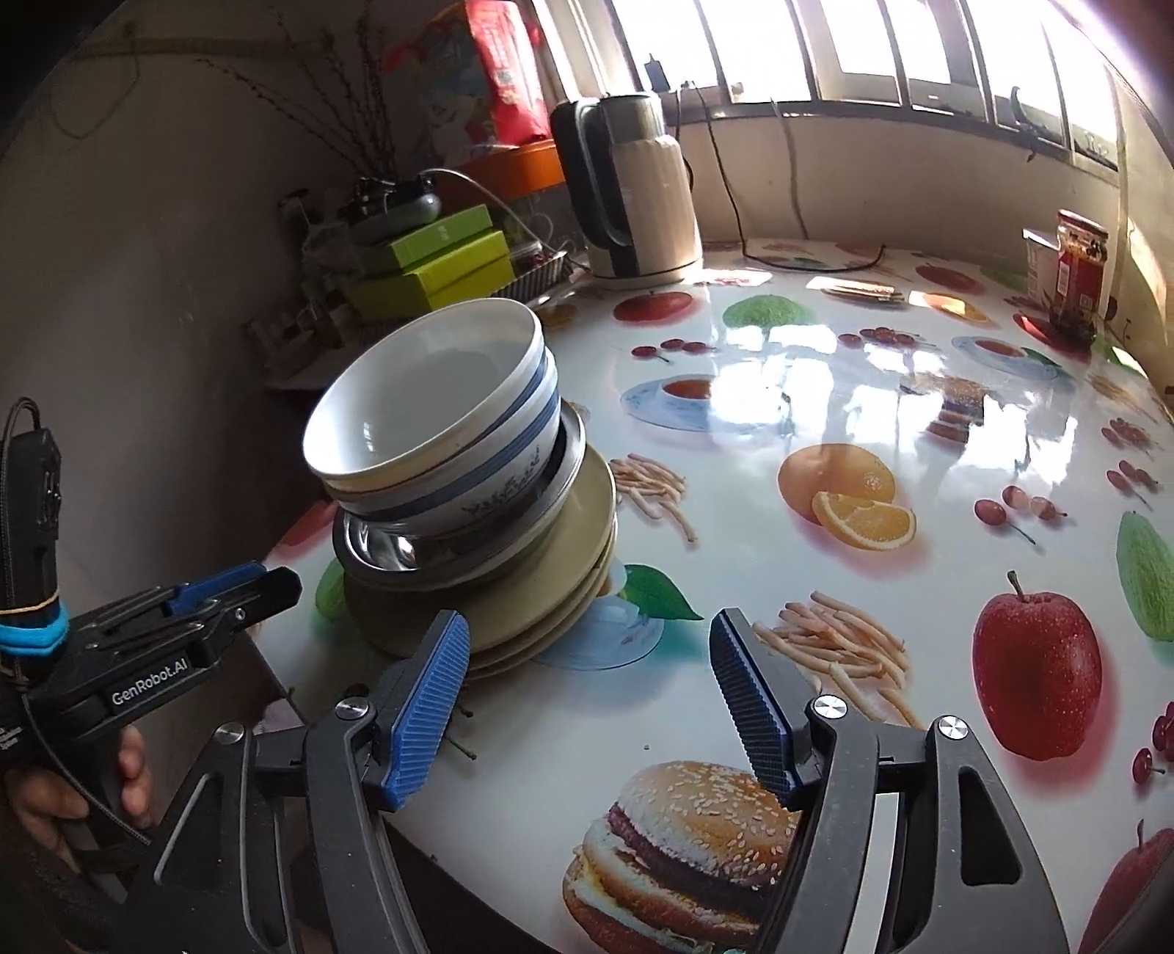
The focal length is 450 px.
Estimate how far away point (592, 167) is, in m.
0.35
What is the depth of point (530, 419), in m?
0.15
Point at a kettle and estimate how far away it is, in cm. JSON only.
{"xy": [617, 153], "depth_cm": 37.5}
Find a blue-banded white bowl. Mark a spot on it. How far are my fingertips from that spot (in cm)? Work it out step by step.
Where the fingertips would meet: at (590, 623), depth ≈ 12.9 cm
Blue-banded white bowl: at (478, 481), depth ≈ 14.8 cm
Forward = object depth - fingertip depth = 14.8 - 12.9 = 1.9 cm
Right of the fingertips ≈ -3.7 cm
Down from the fingertips ≈ -4.2 cm
Straight-line distance = sqrt(forward^2 + right^2 + down^2) = sqrt(1.9^2 + (-3.7)^2 + (-4.2)^2) = 5.9 cm
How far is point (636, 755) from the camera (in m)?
0.15
